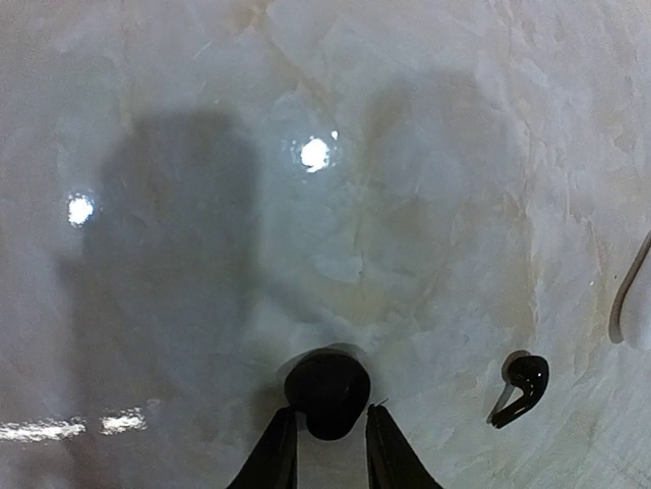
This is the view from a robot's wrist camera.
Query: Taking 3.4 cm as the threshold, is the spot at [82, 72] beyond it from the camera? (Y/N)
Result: Y
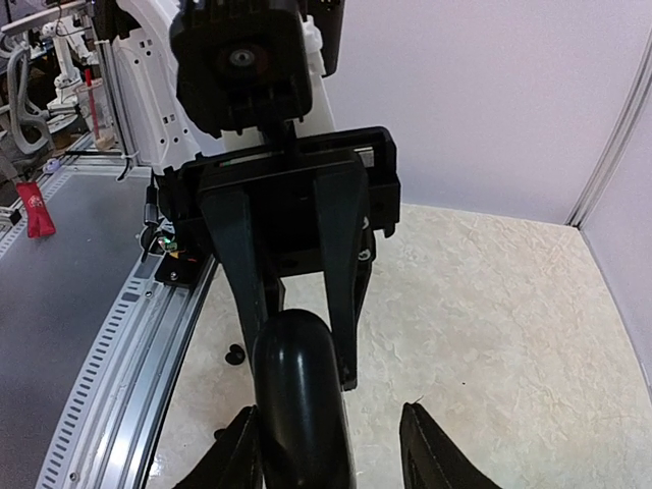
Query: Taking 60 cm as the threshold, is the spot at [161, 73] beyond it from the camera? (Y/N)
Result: N
